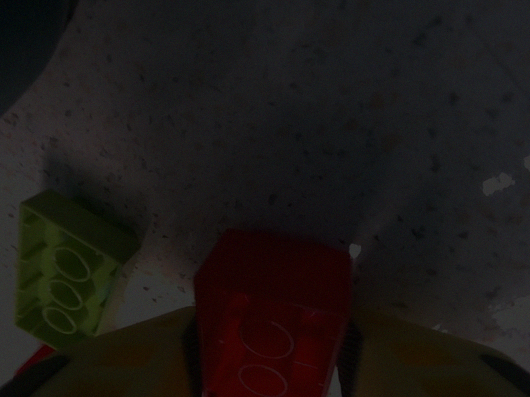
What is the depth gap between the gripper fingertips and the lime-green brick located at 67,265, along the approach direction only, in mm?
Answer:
About 9 millimeters.
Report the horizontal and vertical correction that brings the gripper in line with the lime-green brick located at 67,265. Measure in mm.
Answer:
Go 61 millimeters to the left and 13 millimeters up.
